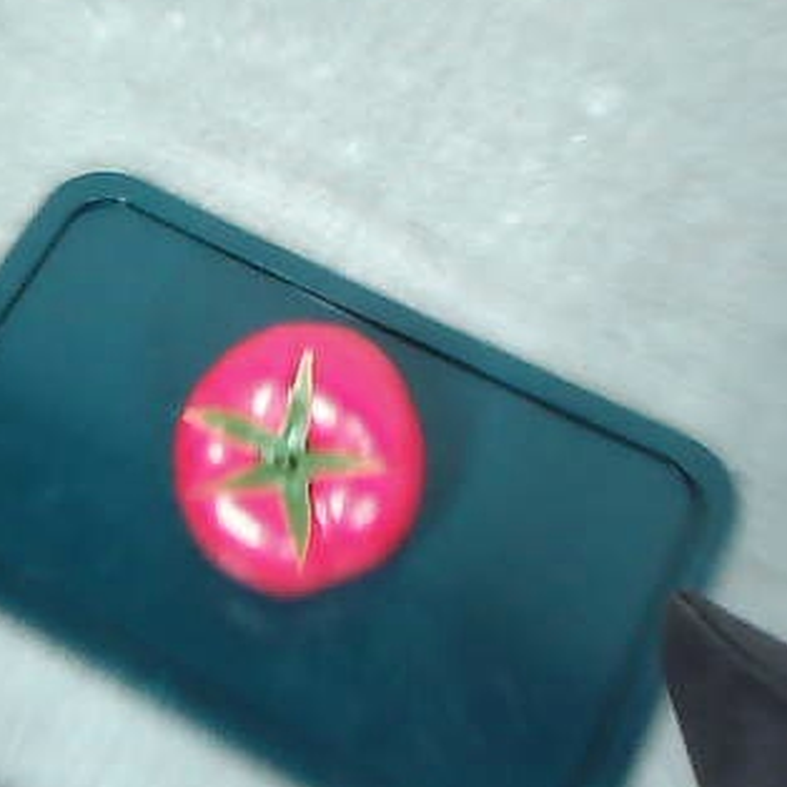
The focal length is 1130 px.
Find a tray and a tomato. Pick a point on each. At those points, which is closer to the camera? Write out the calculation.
Tray: pixel (38, 439), depth ≈ 39.1 cm
Tomato: pixel (299, 457), depth ≈ 31.4 cm
Comparison: 31.4 < 39.1
Closer: tomato
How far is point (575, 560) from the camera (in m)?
0.369
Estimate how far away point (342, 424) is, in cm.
31.8
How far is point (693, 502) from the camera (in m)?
0.375
